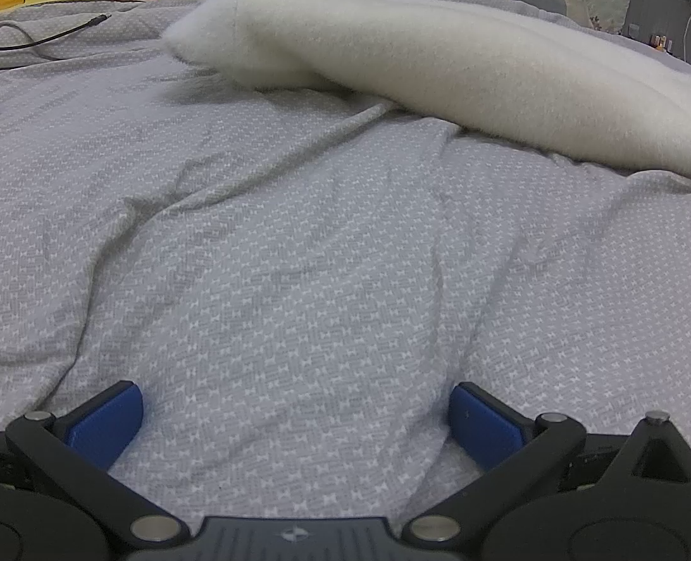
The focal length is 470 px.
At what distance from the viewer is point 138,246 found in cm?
19.1

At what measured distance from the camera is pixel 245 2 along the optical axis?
28.9cm

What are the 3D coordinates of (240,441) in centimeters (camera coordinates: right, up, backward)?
(-2.9, -4.6, -12.9)

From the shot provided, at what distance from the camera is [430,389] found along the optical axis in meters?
0.14

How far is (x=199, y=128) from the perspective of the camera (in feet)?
0.94

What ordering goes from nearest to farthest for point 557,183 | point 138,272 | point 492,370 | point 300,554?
point 300,554, point 492,370, point 138,272, point 557,183

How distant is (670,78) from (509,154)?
0.21 metres

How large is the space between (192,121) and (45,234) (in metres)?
0.14

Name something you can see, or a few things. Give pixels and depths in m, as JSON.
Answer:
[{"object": "white fleece roll", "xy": [475, 77], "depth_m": 0.287}]

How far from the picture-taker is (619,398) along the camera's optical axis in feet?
0.47

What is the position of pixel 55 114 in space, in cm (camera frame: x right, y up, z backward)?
(-22.9, 13.4, -31.2)

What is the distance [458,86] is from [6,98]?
40.2cm

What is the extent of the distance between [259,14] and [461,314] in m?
0.25

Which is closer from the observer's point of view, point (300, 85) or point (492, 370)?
point (492, 370)

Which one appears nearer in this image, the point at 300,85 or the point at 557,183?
the point at 557,183

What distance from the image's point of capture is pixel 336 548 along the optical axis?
5.7 cm

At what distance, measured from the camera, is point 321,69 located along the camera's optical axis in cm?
31.0

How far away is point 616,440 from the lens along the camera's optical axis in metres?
0.09
